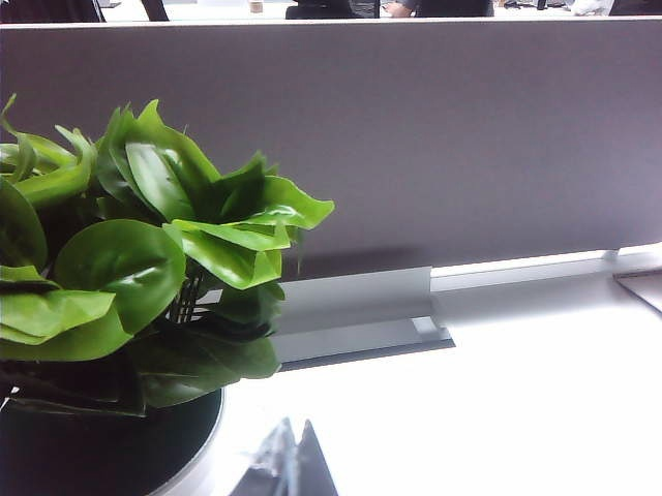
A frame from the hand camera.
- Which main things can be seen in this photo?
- Potted plant, grey partition, white desk, gripper tips
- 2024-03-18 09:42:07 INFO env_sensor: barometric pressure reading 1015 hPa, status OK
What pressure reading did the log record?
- 1015 hPa
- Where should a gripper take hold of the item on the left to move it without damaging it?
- By the pot, not the leaves
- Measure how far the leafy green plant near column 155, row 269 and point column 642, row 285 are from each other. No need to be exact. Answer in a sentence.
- In the real scene, the leafy green plant near column 155, row 269 and point column 642, row 285 are separated by 69 centimetres, point to point.
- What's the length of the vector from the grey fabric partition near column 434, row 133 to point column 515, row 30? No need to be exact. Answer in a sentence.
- The distance separating the grey fabric partition near column 434, row 133 and point column 515, row 30 is roughly 13 centimetres.
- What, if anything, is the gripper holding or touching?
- The gripper doesn't appear to be holding or touching anything.
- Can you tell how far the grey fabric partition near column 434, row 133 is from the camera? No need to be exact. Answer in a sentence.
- The grey fabric partition near column 434, row 133 has a depth from the camera of 56 centimetres.
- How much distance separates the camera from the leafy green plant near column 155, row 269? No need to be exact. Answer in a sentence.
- Along the camera's viewing axis, the leafy green plant near column 155, row 269 is 20 centimetres out.
